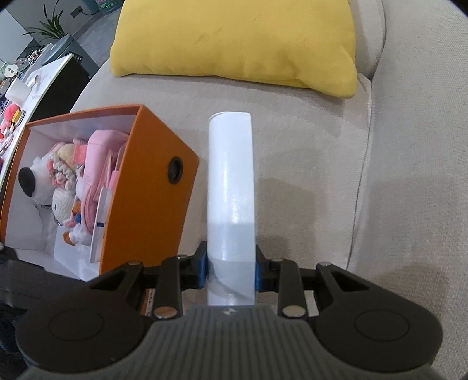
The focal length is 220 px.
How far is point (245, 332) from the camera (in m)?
0.047
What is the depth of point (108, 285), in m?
0.070
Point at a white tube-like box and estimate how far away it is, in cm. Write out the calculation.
Position in the image: (230, 187)
Endpoints: (207, 208), (254, 209)
Span in pixels = √((254 - 207)² + (209 - 208)²) = 47 px
Physical span ≈ 2.6 cm
Depth = focal length × physical span / span in pixels = 220 × 2.6 / 47 = 12.2 cm
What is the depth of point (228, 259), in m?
0.115
